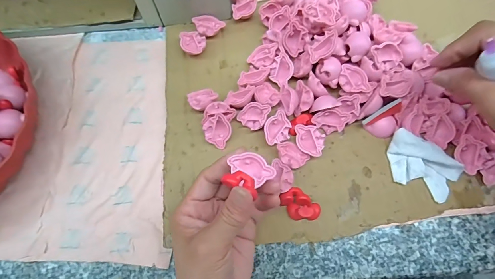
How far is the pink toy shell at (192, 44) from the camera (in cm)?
34.2
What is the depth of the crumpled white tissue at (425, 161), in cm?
28.5
